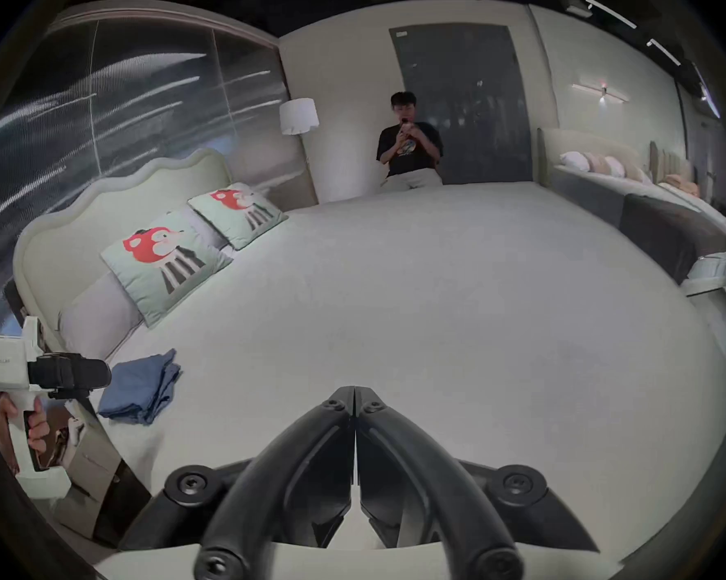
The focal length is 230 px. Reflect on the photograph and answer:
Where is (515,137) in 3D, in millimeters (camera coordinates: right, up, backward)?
(1824, 1815, -1983)

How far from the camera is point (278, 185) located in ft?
6.932

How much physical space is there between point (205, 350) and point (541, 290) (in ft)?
2.150

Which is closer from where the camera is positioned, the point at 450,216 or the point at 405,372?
the point at 405,372

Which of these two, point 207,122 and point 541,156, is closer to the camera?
point 207,122

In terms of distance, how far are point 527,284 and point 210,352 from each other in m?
0.619

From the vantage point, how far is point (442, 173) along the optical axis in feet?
8.128

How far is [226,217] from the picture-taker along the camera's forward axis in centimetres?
96.7

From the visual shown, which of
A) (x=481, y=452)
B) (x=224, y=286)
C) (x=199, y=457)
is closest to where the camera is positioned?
(x=481, y=452)

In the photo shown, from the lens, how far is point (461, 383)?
0.247 metres

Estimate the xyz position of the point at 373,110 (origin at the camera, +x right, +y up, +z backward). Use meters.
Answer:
(0.131, 2.078, -2.178)

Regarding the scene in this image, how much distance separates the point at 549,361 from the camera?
22.9 cm

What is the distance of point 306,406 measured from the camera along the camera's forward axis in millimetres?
264

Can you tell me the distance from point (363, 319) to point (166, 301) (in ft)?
2.191

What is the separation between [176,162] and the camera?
38.73 inches

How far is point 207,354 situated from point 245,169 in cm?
185.2

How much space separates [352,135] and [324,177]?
646mm

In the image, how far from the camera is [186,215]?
914mm

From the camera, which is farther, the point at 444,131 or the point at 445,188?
the point at 444,131

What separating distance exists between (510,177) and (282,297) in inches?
119.30

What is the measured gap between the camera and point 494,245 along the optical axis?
0.502 metres

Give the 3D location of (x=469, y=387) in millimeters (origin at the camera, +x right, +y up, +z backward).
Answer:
(124, -114, -239)

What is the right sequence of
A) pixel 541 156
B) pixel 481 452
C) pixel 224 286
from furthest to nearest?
1. pixel 541 156
2. pixel 224 286
3. pixel 481 452
